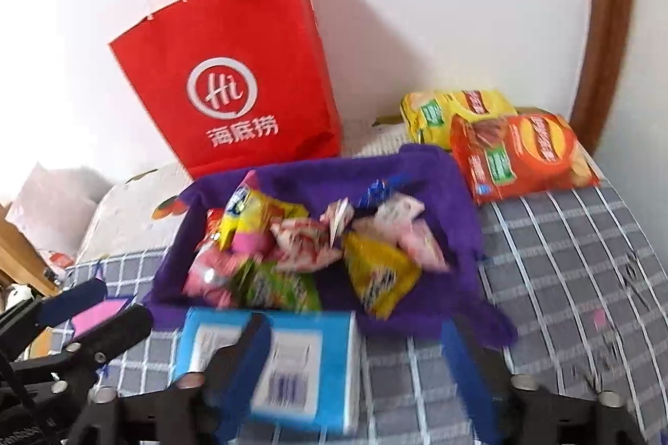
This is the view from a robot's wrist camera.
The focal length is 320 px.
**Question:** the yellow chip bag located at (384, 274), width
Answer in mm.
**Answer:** It's about 73mm across.

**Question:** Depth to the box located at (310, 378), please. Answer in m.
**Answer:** The camera is 0.208m from the box located at (310, 378).

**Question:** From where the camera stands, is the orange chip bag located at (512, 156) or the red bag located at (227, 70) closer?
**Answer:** The red bag is closer.

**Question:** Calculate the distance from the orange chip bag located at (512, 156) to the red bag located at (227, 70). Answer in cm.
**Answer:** Around 33.6cm, point to point.

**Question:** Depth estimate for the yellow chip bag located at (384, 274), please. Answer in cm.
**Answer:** Depth: 27.7cm.

